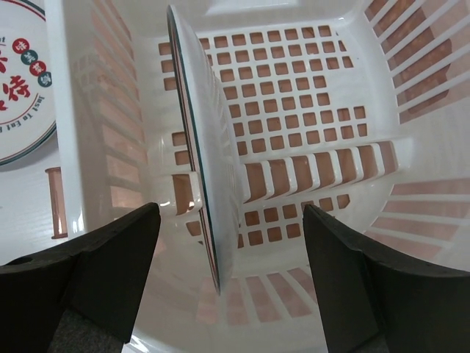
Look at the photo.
Relative to my gripper, is the red-character plate seen at (26,97) on the left or the right?

left

How far should the end effector advance along its axis to be level with the red-character plate seen at (26,97)? Roughly is fine.

0.19 metres

